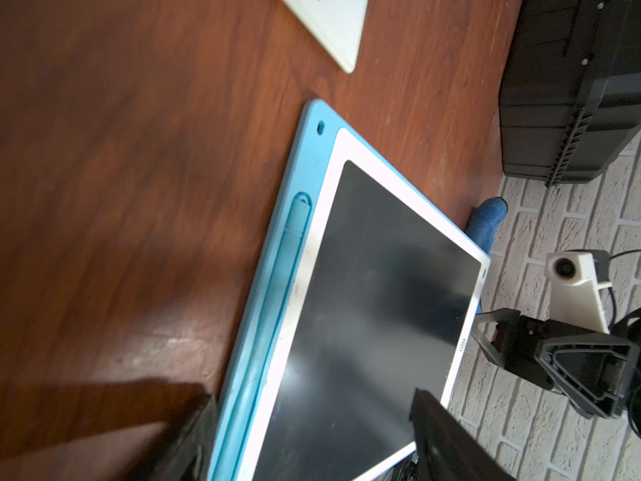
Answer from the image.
Prompt: Along the viewing direction, how far away is the blue cloth seen at 488,217? Give it in inches.
Response: 16.5 inches

Prompt: Point 130,452 nearer to the lens than point 430,364? True or false?
Response: true

Prompt: Would you say point 615,181 is behind point 154,126, depth-wise, from the camera's view? True or false?
Response: true

Prompt: What's the distance from my viewpoint to point 347,37? Give it in inches.
Response: 4.0 inches

Prompt: Tell me how far into the scene point 169,439 sits, measured from the camera. Give it in inches.
Response: 2.7 inches

Prompt: Estimate depth: point 136,363. Give it in inches.
Response: 2.7 inches

Prompt: how far between point 615,181 and the blue cloth seen at 488,217
Give it in inches.
Response: 16.2 inches

Prompt: What is the direct line distance between point 136,363 and point 130,452? Give it in inches.
Response: 1.0 inches

